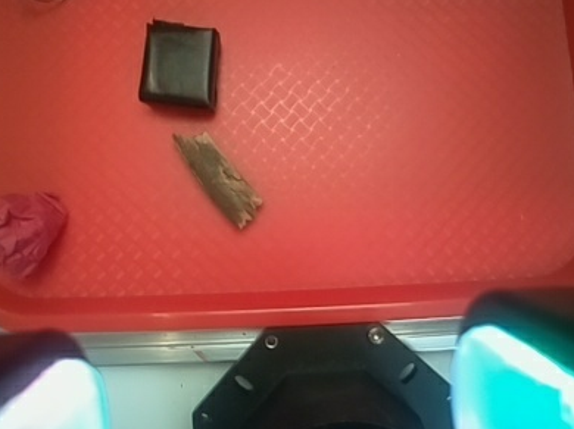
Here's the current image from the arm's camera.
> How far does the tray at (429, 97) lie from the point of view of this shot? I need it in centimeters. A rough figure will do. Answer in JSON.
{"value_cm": 30}
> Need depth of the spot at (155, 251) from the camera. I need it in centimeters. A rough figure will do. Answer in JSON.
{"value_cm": 29}
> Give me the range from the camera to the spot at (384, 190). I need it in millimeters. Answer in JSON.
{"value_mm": 294}
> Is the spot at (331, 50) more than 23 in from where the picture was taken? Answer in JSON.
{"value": false}
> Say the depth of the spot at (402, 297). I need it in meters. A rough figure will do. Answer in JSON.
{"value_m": 0.28}
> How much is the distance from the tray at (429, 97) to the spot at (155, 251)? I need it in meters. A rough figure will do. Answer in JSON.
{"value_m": 0.19}
